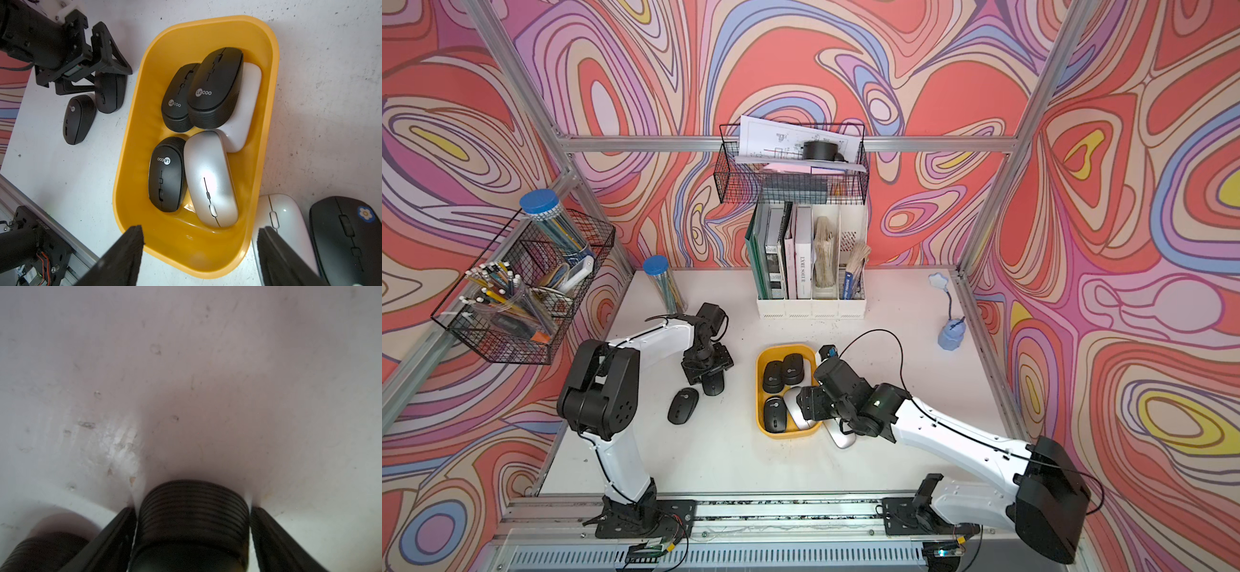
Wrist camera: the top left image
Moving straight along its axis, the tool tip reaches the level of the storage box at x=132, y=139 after 0.129 metres.
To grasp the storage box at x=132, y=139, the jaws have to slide left.
